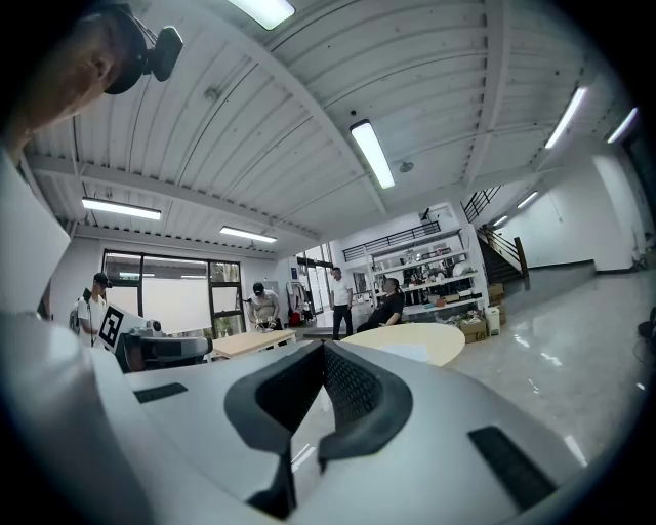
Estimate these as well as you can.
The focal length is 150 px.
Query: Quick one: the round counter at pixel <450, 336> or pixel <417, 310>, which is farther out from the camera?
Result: pixel <417, 310>
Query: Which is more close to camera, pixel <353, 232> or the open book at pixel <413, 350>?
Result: open book at pixel <413, 350>
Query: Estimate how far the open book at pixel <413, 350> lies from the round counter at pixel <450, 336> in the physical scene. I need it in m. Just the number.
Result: 0.298
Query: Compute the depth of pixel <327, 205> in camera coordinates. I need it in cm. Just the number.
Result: 294.1
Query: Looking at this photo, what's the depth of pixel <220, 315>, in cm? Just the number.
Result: 361.2
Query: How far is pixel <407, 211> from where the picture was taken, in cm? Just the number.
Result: 308.2
